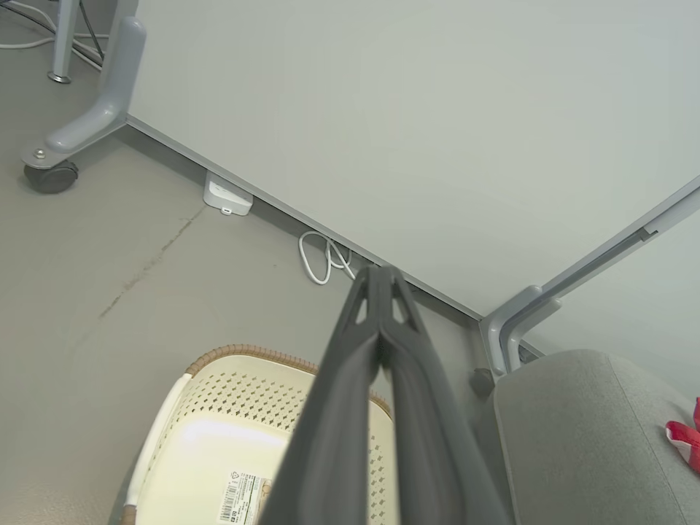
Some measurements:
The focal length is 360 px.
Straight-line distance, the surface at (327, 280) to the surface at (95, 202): 44.2 cm.
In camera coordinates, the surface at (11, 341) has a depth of 45.6 cm.
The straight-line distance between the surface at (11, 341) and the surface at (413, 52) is 67.2 cm.
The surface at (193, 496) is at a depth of 44.7 cm.
